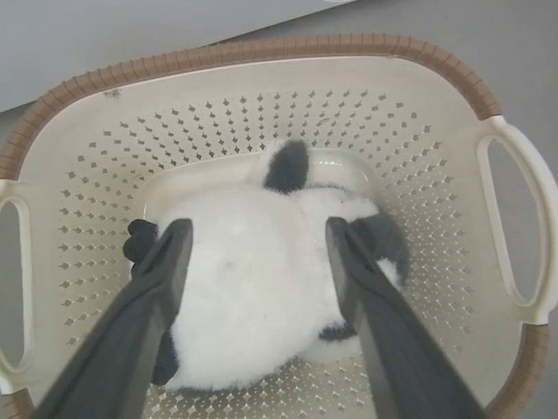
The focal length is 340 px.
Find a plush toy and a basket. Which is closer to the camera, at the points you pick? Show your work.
Plush toy: at (258, 318), depth ≈ 20.6 cm
Basket: at (374, 95), depth ≈ 23.9 cm
Comparison: 20.6 < 23.9
Closer to the camera: plush toy
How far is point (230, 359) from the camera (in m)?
0.206
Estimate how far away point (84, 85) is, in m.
0.201
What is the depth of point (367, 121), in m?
0.270
